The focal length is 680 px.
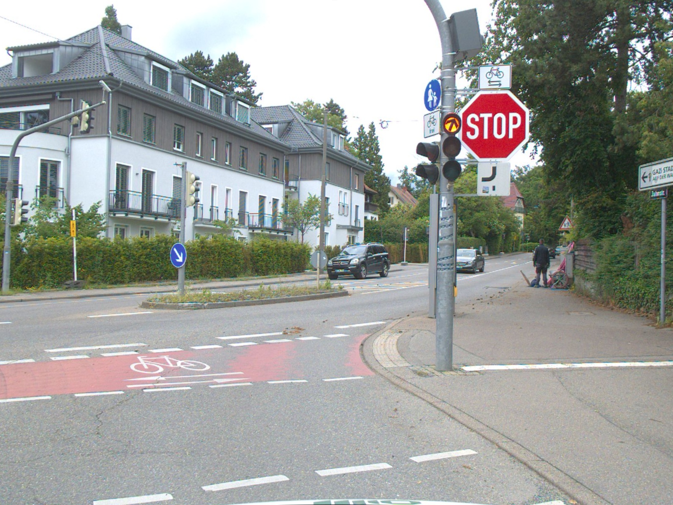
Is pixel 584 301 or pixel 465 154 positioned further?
pixel 584 301

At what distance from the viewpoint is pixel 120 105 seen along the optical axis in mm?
36066

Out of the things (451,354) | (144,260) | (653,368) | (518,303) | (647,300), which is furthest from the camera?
(144,260)

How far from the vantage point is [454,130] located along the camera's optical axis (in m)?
8.76

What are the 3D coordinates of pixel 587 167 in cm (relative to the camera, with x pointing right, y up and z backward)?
(735, 237, -1996)

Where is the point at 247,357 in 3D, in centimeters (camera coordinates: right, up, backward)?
(-127, -143, -970)

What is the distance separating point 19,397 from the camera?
6.82 meters

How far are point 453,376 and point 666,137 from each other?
35.1ft

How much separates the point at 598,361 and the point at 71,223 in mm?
28266

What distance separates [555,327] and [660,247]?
11.6 ft

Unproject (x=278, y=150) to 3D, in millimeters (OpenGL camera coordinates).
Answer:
(-4568, 7585, -53058)

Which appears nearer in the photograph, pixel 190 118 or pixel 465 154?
pixel 465 154

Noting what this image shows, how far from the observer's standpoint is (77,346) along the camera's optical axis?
403 inches

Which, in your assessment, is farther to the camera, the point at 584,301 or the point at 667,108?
the point at 584,301

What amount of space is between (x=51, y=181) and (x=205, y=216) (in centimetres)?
1045

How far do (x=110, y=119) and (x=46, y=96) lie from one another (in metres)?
4.49

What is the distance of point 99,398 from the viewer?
6838mm

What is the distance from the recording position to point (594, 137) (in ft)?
60.1

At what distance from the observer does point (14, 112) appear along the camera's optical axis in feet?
123

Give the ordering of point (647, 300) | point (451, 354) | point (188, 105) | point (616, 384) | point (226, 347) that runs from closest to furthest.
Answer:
point (616, 384) < point (451, 354) < point (226, 347) < point (647, 300) < point (188, 105)

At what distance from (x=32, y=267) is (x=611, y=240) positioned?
20.6 meters

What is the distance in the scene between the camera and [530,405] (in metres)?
6.86

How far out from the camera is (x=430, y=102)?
359 inches
